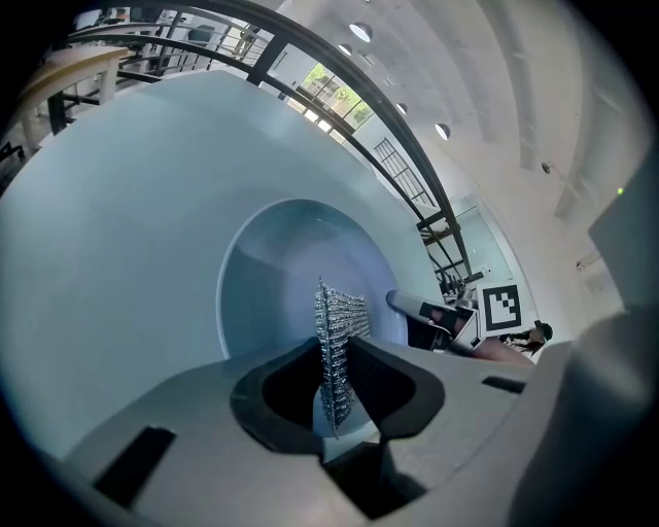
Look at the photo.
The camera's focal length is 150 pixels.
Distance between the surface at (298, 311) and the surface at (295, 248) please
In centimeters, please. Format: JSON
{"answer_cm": 6.7}
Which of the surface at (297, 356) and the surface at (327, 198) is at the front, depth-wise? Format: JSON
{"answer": "surface at (297, 356)"}
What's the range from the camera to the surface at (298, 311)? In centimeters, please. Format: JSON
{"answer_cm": 14.6}
